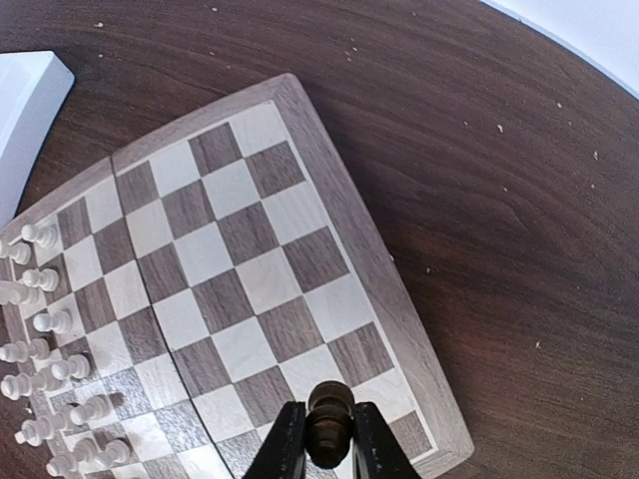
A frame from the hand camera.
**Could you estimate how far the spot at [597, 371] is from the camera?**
~206 mm

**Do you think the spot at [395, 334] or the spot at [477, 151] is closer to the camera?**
The spot at [395, 334]

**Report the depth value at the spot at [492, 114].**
~246 mm

